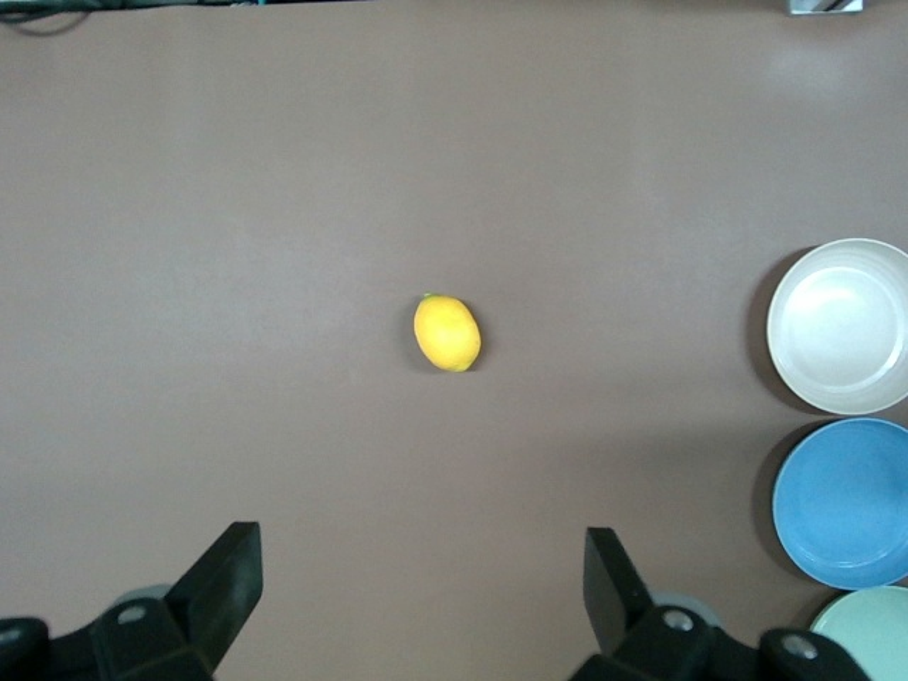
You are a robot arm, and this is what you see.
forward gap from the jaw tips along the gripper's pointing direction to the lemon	40.4 centimetres
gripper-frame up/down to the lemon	up: 4.4 centimetres
